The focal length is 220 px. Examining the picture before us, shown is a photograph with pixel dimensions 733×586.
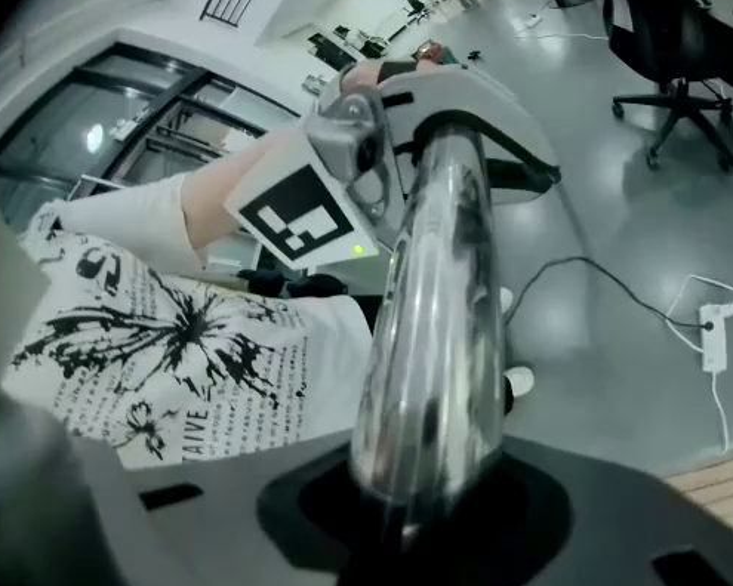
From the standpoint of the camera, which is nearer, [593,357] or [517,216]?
[593,357]

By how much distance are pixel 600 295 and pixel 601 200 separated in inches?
17.02

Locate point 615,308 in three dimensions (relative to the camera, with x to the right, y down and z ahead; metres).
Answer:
(0.884, 0.034, 0.501)

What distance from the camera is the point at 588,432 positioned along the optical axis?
46.2cm

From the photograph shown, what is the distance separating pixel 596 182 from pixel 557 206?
8.60 inches

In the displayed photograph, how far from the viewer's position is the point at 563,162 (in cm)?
76.4

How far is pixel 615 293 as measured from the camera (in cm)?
51.0

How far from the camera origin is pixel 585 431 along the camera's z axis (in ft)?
1.55

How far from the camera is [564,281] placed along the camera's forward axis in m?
0.68

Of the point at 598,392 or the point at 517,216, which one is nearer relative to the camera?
the point at 598,392

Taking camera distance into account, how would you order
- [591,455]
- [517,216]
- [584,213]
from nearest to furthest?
1. [591,455]
2. [584,213]
3. [517,216]

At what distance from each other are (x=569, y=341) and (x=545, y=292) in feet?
0.75

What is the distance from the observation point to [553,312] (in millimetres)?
697

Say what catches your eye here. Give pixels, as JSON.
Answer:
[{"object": "office chair", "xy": [687, 45]}, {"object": "tube", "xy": [437, 310]}]

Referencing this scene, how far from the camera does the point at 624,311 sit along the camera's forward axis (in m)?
0.47

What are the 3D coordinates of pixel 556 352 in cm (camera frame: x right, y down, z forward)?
(72.8, 22.7, 65.3)

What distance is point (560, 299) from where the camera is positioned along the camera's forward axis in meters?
0.69

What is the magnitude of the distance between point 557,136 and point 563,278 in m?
0.83
